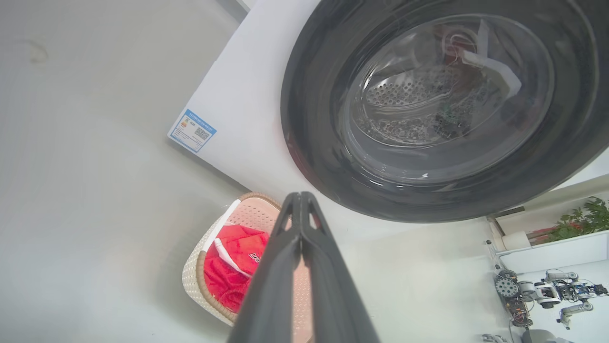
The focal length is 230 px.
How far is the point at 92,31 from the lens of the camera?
525 millimetres

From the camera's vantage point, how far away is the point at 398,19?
273 mm

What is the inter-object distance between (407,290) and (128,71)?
124.1 centimetres

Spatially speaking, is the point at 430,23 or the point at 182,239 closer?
the point at 430,23

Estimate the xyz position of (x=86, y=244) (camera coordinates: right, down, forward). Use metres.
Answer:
(-0.376, 0.106, 0.384)

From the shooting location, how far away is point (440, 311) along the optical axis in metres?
1.11

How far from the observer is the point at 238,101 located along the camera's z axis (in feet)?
1.33

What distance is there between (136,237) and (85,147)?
7.92 inches

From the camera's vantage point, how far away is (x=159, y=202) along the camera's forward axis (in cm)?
49.3

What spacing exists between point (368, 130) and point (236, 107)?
24.5cm

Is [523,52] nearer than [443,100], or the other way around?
[523,52]

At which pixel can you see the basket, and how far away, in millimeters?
[211, 238], 383 millimeters

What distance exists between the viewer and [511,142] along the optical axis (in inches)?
14.73

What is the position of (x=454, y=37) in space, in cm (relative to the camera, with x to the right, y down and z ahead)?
(19.8, -19.2, 29.8)

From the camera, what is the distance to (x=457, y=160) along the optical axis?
432 millimetres

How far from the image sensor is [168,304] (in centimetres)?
43.3

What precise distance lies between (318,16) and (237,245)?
0.46m

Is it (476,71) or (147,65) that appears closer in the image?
(476,71)
